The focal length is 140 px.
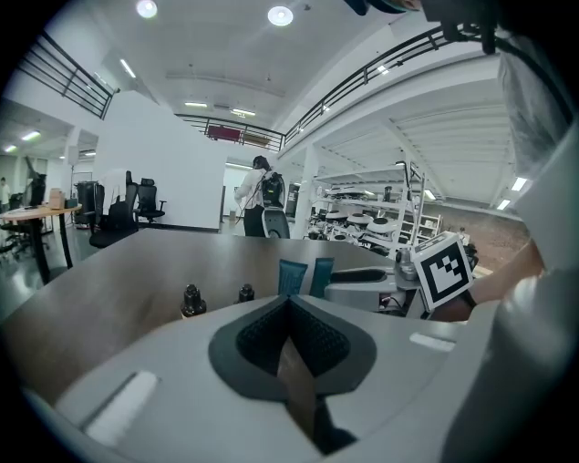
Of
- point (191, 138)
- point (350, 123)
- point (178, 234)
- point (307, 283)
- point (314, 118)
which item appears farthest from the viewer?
point (314, 118)

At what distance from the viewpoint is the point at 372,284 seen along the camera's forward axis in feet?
0.51

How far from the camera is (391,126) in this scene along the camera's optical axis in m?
1.53

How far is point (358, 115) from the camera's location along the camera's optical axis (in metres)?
1.46

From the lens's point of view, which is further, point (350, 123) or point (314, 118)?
point (314, 118)

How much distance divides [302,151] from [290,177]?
8.863ft

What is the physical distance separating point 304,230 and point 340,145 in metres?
2.22

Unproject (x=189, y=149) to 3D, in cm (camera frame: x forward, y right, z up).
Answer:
(245.8, -229.6, 186.8)

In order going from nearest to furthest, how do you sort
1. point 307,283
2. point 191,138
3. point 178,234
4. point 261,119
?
point 307,283
point 178,234
point 191,138
point 261,119

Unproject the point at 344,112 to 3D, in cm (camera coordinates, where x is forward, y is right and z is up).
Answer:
(168.9, 87.1, 188.1)

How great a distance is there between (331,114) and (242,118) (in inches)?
259.25

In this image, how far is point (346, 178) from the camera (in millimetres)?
2107

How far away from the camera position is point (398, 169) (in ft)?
3.79

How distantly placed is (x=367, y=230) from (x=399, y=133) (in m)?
1.87

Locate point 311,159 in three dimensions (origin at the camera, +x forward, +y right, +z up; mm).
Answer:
(2714, 467, 1522)

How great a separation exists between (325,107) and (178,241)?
12.633 feet

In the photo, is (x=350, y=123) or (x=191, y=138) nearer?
(x=350, y=123)

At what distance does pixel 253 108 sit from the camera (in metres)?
5.38

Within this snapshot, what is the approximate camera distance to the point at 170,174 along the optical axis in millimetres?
2384

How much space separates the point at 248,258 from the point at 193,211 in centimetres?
327.5

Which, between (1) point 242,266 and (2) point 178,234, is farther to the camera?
(2) point 178,234

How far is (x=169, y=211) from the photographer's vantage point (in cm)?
255.9

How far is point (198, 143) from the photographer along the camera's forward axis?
2521 mm
